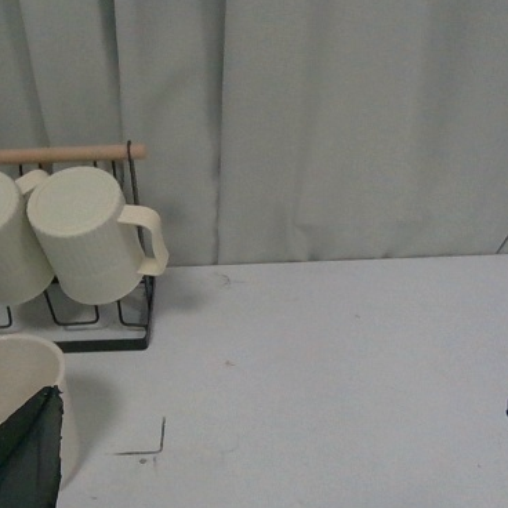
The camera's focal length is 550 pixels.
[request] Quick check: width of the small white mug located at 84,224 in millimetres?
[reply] Approx. 84 millimetres
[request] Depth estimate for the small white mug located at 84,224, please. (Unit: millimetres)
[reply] Approx. 415 millimetres
